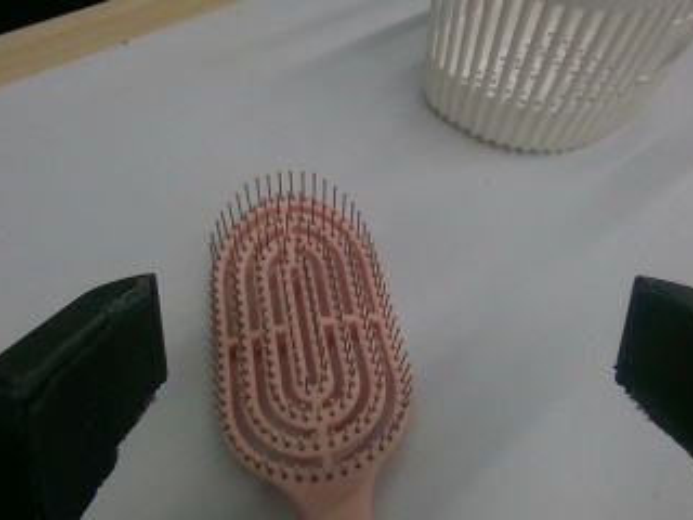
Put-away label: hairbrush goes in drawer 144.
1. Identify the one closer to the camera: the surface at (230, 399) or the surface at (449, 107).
The surface at (230, 399)
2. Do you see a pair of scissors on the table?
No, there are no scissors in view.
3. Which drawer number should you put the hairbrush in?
Drawer 144
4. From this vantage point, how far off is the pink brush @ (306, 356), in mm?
180 millimeters
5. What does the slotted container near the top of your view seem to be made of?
It seems to be made of plastic.
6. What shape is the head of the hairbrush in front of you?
A rounded oval
